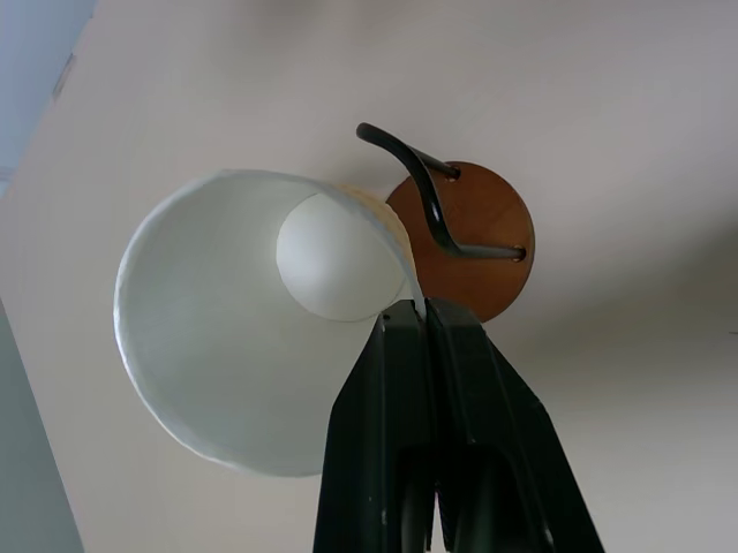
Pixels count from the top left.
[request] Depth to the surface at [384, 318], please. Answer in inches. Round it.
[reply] Estimated at 3 in.
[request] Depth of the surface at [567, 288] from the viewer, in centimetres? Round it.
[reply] Depth: 25 cm.
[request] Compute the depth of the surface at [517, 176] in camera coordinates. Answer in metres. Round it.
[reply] 0.27 m or so.
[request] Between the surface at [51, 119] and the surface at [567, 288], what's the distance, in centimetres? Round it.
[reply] Roughly 62 cm.
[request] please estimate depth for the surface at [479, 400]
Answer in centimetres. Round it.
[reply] Depth: 6 cm.
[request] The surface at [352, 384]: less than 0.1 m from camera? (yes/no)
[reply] Yes.
